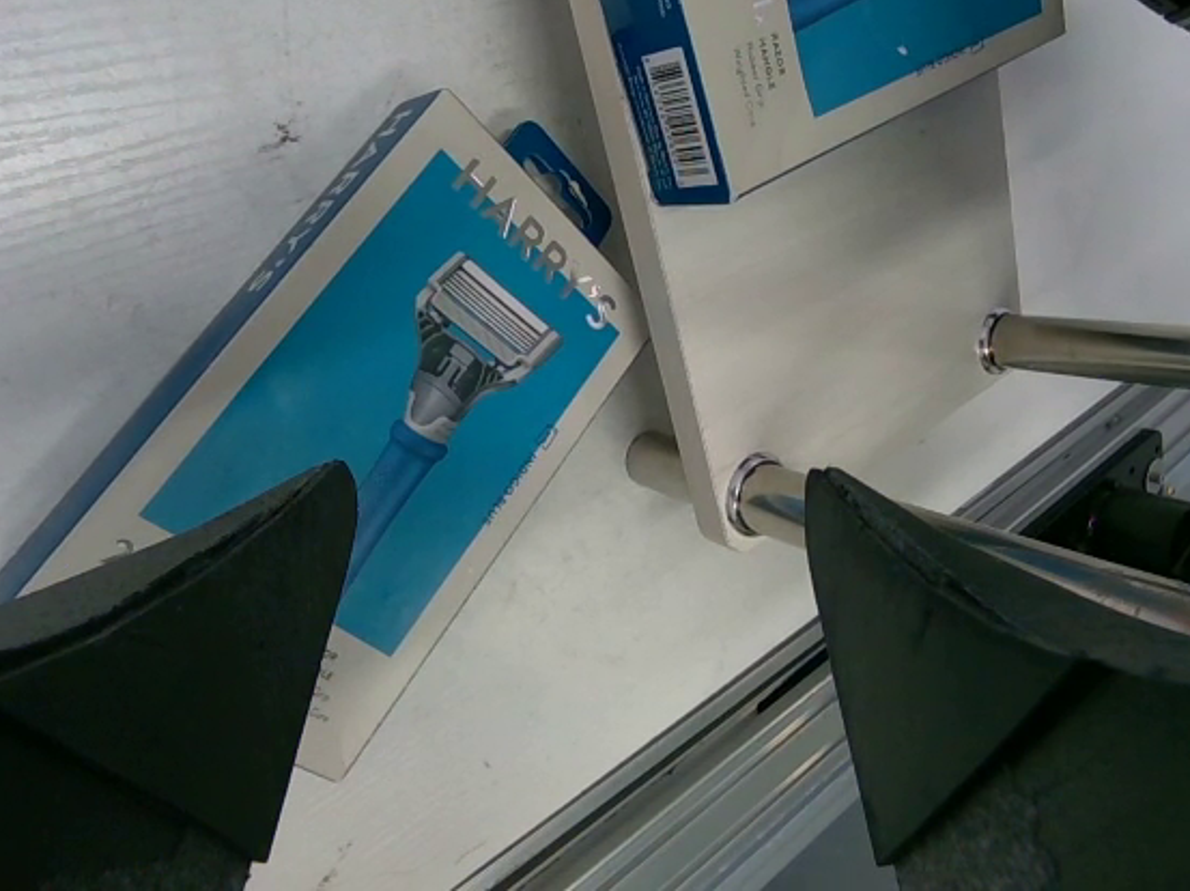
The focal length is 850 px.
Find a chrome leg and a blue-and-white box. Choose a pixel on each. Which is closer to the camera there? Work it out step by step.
Chrome leg: pixel (1143, 354), depth ≈ 32.9 cm
Blue-and-white box: pixel (435, 332), depth ≈ 26.2 cm
Compare the depths: 26.2 < 32.9
Closer: blue-and-white box
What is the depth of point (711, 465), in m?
0.29
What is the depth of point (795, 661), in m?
0.44
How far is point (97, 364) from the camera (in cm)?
23.9
